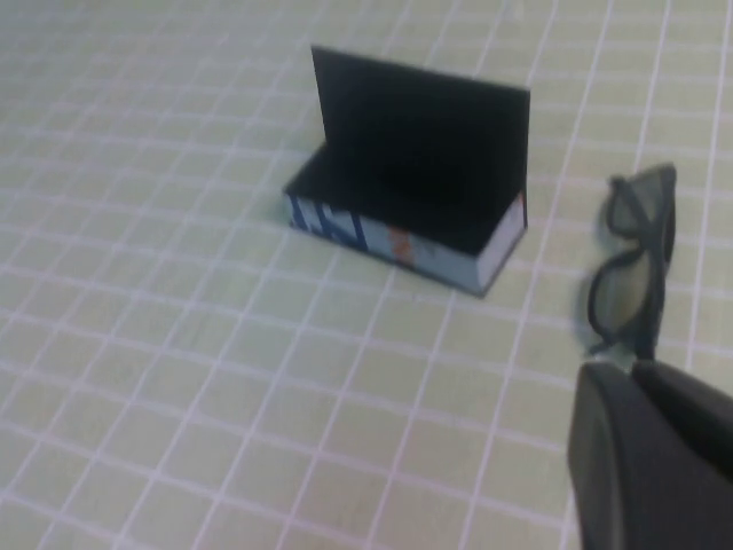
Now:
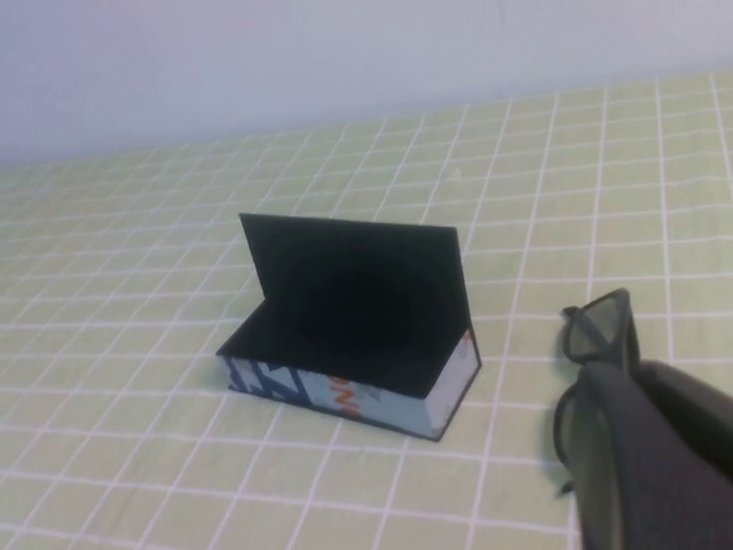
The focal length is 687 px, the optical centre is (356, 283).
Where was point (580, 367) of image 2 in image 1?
[620, 241]
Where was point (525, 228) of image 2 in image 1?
[584, 84]
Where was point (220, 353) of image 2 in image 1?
[285, 192]
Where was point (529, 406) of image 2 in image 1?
[569, 271]
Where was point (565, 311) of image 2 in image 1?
[612, 179]
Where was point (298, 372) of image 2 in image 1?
[359, 219]
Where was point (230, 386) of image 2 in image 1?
[290, 222]
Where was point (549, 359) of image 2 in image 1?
[591, 227]
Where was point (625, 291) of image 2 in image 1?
[673, 168]
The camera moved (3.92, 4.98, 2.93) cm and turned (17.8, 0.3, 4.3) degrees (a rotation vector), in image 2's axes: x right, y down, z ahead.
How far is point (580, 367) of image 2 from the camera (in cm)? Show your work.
Match in image 1: (620, 241)
Lens distortion: small
With the camera's turn undone = (620, 241) rotated by (-17.8, -0.3, -4.3) degrees = (627, 437)
Disparity in y = 437 − 367 = 70 px
Pixels from centre = 437 − 283 = 154 px
Depth = (focal length × move down − pixels from centre × move ahead) / disparity = (687 × 4.98 − 154 × 2.93) / 70 = (3421.26 − 451.22) / 70 = 2970.04 / 70 = 42.4 cm
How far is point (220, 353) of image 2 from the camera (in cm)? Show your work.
Match in image 1: (285, 192)
Lens distortion: small
With the camera's turn undone = (285, 192) rotated by (-17.8, -0.3, -4.3) degrees = (282, 413)
Disparity in x = 282 − 220 = 62 px
Pixels from centre = 282 − 356 = -74 px
Depth = (focal length × move right − pixels from centre × move ahead) / disparity = (687 × 3.92 − (-74) × 2.93) / 62 = (2693.04 − (-216.82)) / 62 = 2909.86 / 62 = 46.9 cm
